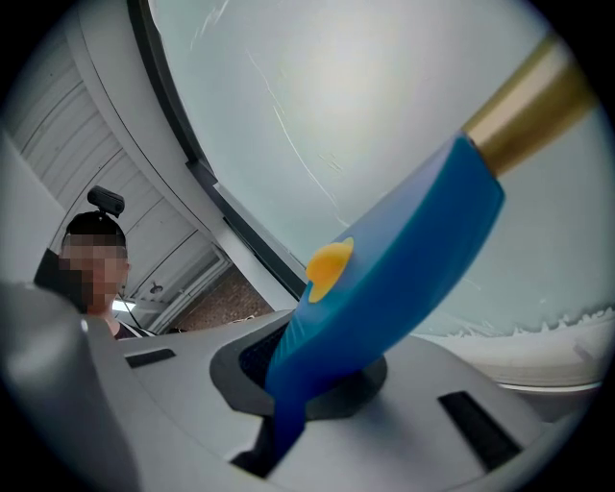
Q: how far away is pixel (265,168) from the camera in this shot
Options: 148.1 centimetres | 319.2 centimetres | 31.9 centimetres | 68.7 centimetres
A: 31.9 centimetres
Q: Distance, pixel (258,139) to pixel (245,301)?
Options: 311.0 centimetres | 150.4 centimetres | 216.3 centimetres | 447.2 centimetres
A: 216.3 centimetres
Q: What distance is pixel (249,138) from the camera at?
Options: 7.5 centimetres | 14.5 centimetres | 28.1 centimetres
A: 28.1 centimetres
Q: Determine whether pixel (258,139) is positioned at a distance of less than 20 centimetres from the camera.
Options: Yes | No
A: No
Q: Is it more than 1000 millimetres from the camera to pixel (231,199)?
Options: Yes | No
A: No
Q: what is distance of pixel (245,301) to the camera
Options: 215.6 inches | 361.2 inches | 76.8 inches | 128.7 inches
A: 76.8 inches
